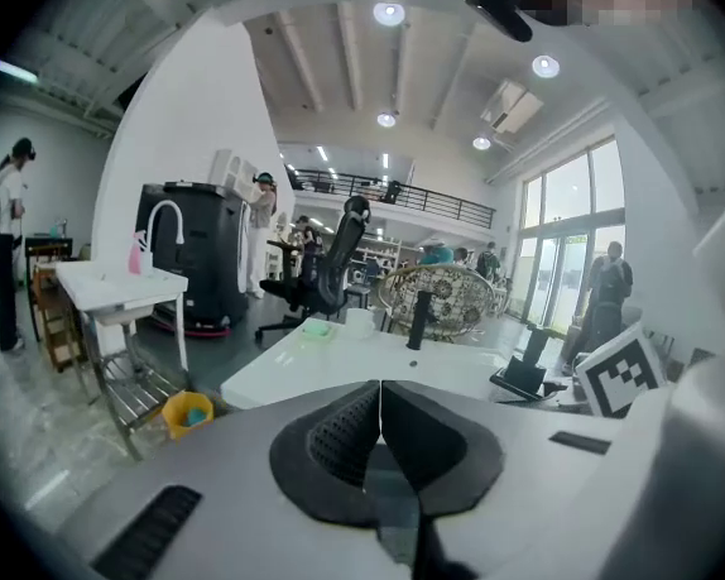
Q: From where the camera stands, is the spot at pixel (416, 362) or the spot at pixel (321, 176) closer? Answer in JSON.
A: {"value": "spot at pixel (416, 362)"}
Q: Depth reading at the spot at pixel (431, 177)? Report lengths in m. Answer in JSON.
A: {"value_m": 5.20}
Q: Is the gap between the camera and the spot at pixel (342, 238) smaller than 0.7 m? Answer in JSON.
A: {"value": false}
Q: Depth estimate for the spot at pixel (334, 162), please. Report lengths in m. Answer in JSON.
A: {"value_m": 5.49}
